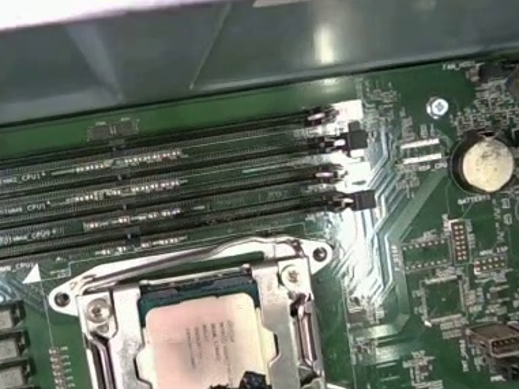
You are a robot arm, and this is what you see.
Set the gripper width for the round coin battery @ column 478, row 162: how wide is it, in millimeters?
24
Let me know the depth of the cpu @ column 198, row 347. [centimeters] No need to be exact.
19
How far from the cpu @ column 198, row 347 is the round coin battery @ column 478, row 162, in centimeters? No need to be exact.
12
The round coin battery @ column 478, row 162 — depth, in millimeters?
198
